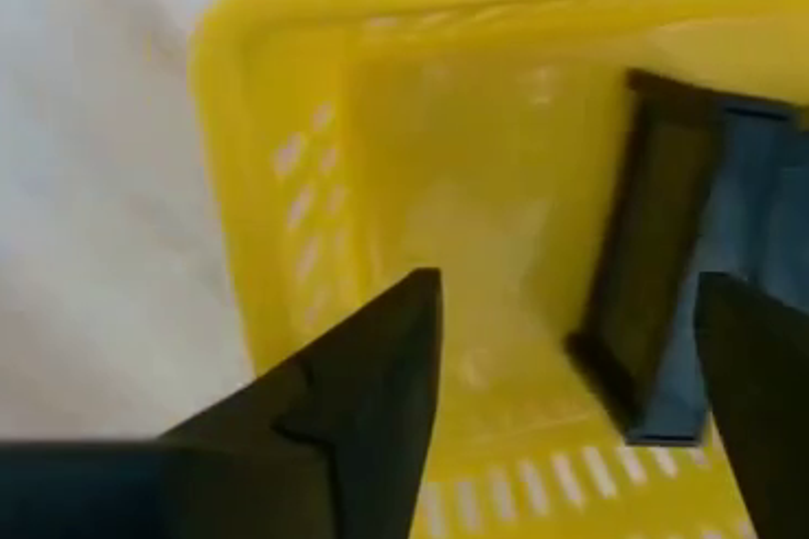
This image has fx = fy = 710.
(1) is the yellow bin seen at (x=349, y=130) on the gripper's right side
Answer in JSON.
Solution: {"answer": false}
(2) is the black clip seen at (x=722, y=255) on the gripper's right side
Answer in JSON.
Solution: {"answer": true}
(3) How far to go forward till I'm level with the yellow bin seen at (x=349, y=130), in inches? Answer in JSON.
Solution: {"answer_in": 1.2}
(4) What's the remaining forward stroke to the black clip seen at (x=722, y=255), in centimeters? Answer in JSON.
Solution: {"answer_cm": 1.8}
